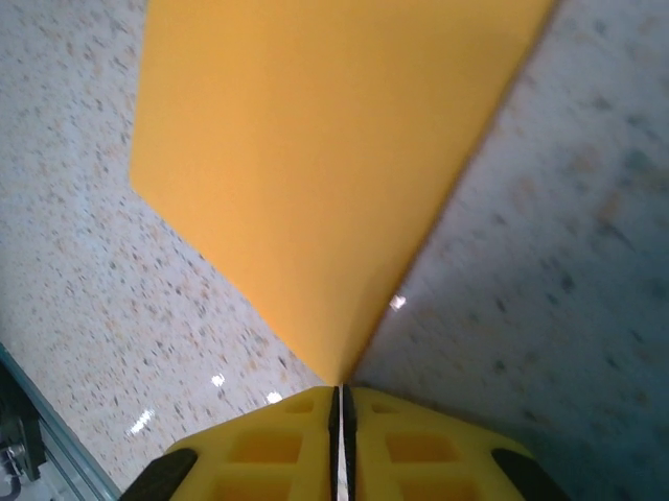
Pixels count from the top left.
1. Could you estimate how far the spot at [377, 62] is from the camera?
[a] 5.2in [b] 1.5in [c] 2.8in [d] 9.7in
c
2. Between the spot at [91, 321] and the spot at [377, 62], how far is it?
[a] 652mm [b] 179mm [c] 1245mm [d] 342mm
b
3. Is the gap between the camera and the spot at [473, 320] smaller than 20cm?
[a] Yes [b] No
a
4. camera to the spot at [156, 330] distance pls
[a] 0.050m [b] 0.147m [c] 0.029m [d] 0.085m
b
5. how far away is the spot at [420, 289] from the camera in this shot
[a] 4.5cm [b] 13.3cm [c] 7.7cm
c
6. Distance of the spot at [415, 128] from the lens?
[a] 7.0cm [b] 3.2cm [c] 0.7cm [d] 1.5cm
a
